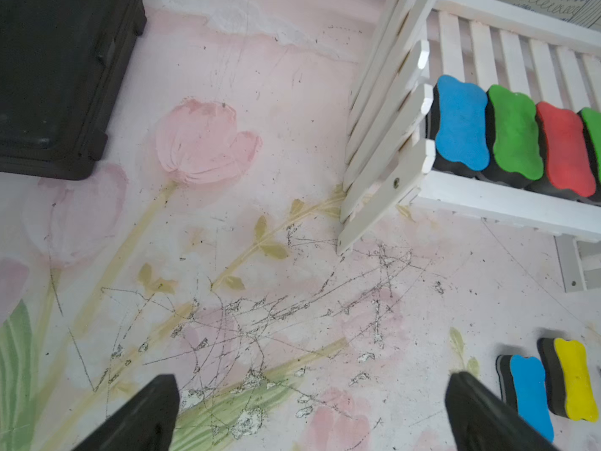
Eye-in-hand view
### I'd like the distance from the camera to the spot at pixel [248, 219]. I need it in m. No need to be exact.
0.30 metres.

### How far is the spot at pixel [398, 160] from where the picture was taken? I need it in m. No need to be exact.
0.20 metres.

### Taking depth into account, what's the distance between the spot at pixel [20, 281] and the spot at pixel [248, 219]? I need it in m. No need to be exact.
0.20 metres.

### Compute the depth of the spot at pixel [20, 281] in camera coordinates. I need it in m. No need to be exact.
0.26 metres.

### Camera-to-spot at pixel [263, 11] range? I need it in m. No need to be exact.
0.41 metres.

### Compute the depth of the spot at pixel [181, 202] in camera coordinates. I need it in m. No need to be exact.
0.30 metres.

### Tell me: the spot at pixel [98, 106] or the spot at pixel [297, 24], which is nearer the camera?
The spot at pixel [98, 106].

